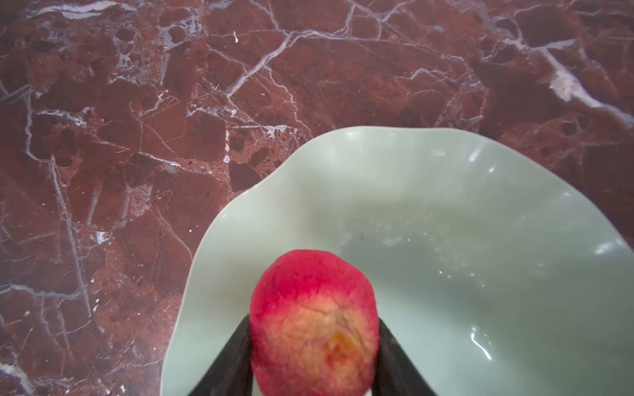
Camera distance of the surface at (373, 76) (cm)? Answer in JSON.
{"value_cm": 19.1}
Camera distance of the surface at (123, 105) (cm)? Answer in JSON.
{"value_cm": 20.7}
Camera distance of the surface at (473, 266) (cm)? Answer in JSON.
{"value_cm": 14.2}
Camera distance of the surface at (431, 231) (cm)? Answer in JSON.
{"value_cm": 14.6}
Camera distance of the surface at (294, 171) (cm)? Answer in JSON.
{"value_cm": 12.2}
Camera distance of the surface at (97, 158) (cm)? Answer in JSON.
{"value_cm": 20.0}
